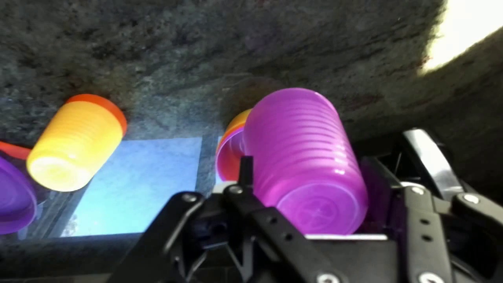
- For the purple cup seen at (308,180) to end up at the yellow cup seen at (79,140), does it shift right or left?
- left
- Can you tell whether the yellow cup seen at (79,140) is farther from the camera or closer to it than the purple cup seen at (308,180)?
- farther
